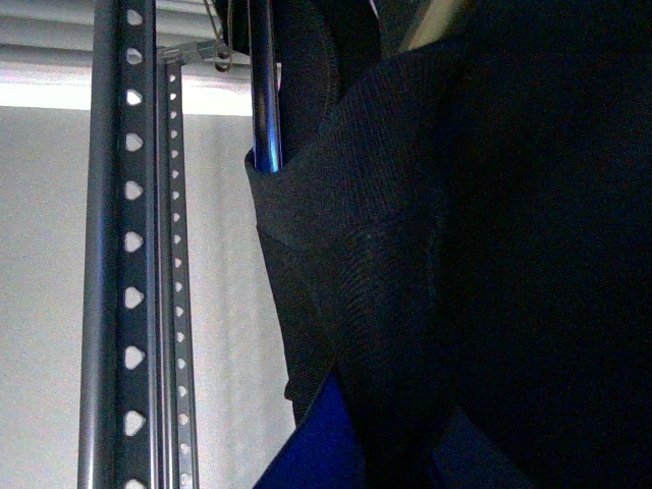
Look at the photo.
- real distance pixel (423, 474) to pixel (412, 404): 10 mm
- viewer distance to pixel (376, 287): 66 mm
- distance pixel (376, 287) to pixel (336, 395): 19 mm
